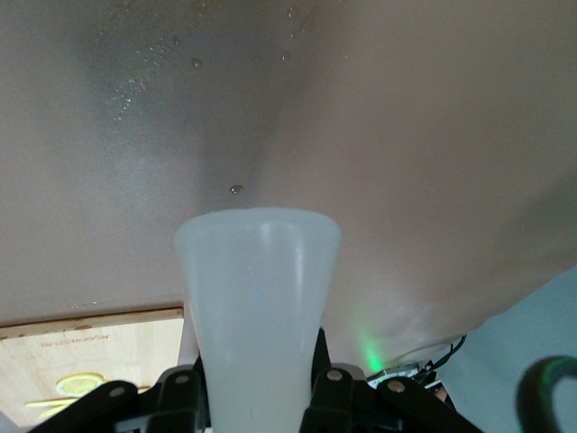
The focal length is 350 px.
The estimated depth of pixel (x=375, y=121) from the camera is 29 centimeters.
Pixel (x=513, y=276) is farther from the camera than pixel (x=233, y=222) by 59 centimeters.
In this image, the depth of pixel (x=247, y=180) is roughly 31 centimeters.
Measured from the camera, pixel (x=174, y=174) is 28 centimeters away.
